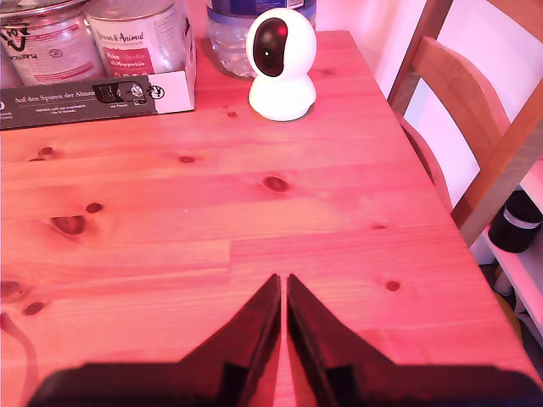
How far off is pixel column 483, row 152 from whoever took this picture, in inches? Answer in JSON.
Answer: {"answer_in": 17.4}
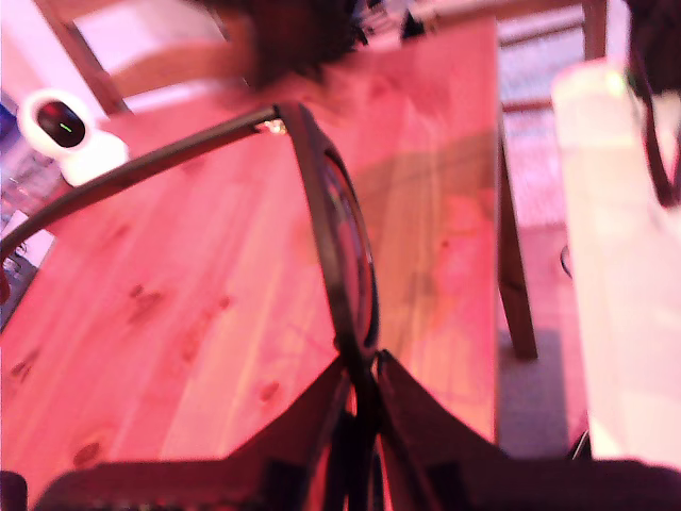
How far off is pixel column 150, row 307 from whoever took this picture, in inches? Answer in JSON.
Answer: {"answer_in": 17.4}
